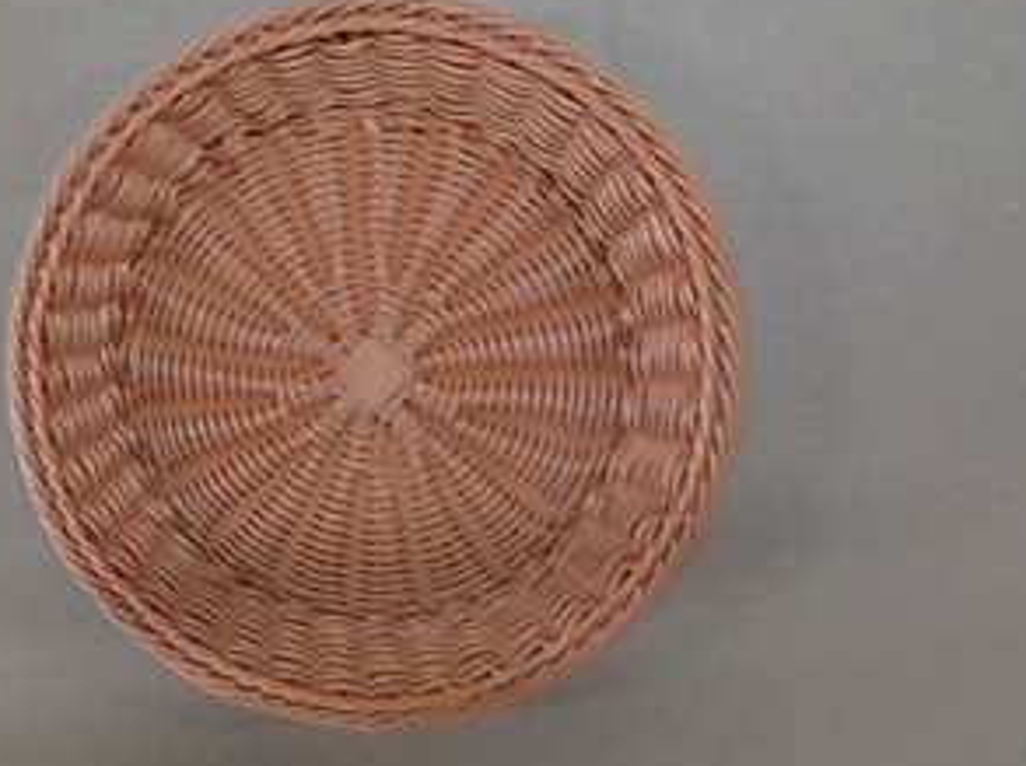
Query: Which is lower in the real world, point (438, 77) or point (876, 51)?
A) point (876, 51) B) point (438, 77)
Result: A
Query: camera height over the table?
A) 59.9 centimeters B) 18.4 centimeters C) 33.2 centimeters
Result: A
